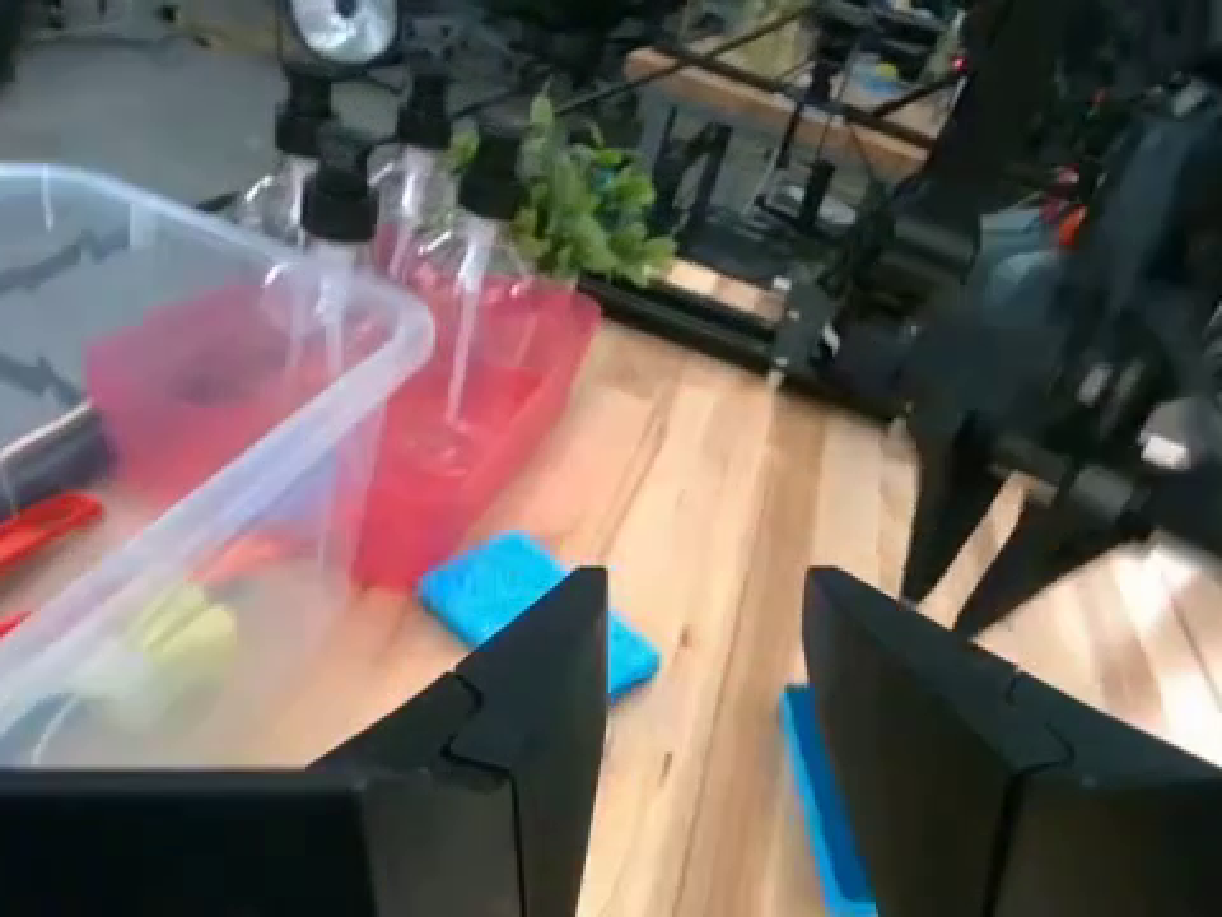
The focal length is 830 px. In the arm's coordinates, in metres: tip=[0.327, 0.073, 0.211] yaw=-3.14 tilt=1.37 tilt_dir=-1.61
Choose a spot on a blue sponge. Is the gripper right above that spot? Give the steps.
Blue sponge: pixel (482, 589)
Where the gripper would land: below the image
Gap right in the image: about -0.045 m
Gap up in the image: about 0.219 m
Image right, in the arm's axes = (cos(yaw), sin(yaw)) = (cos(-3.14), sin(-3.14)) = (-1.000, -0.002)
Image up, in the arm's axes = (-sin(yaw), cos(yaw)) = (0.002, -1.000)
Move = gap right * image right + gap up * image up = -0.045 * (-1.000, -0.002) + 0.219 * (0.002, -1.000) = (0.045, -0.219) m
Target = tip + move = (0.327, 0.073) + (0.045, -0.219) = (0.372, -0.146) m
Distance to move = sqrt(0.045^2 + (-0.219)^2) = 0.224 m
Lined up (within 0.02 m)? 0.224 >= 0.02, so no
